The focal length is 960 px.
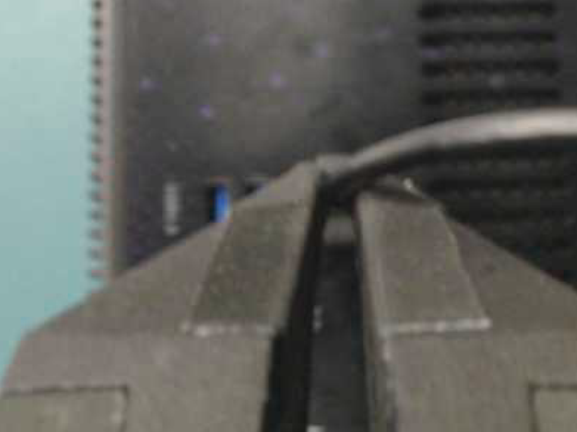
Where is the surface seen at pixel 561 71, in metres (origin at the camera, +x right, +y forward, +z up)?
(0.056, 0.195, 0.030)

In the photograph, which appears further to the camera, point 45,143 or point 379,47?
point 45,143

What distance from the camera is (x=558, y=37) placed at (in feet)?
0.642

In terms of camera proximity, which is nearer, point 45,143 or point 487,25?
point 487,25

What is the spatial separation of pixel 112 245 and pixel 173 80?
3.5 centimetres

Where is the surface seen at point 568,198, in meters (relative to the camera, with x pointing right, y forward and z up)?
(0.057, 0.194, 0.004)

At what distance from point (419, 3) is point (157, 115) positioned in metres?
0.058

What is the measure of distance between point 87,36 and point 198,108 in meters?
0.195

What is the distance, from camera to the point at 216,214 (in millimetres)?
198

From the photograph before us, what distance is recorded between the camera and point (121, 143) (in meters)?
0.195

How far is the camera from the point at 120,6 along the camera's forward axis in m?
0.196

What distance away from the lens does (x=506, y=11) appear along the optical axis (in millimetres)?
197

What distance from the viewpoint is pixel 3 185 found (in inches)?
14.77

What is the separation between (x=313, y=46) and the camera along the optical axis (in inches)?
7.68

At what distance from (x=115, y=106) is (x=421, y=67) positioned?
0.205ft

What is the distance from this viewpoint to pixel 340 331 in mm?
193

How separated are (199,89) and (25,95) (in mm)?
200

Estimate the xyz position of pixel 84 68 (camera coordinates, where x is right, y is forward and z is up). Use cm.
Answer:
(-7.9, 37.5, 5.7)

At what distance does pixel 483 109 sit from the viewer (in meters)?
0.196
